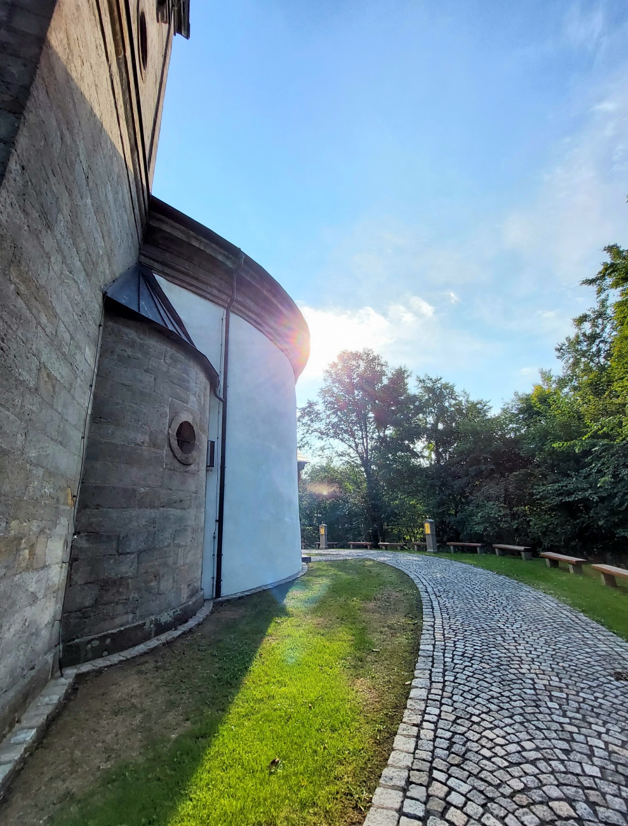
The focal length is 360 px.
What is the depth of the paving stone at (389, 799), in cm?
223.0
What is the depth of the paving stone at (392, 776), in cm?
240.4
